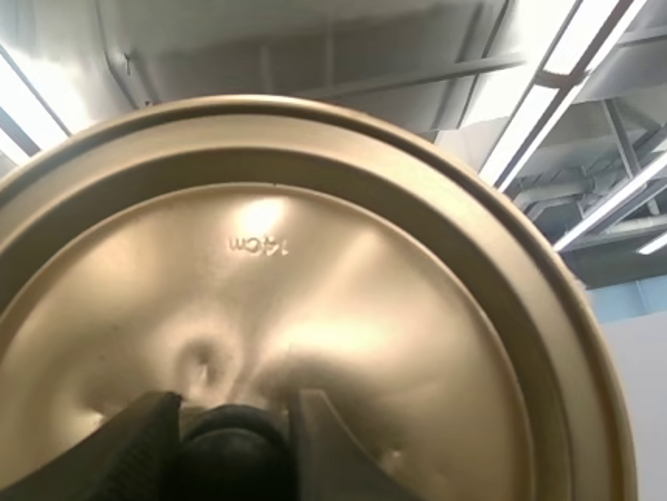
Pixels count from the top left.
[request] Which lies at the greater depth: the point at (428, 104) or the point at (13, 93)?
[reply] The point at (428, 104) is further.
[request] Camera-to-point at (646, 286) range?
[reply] Estimated at 5.5 meters.
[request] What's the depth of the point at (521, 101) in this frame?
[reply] It's roughly 2.5 meters from the lens.
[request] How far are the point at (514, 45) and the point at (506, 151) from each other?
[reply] Roughly 0.7 meters in a straight line.
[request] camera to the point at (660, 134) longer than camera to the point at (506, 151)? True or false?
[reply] true
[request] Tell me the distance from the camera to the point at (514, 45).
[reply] It's about 2.3 meters away.
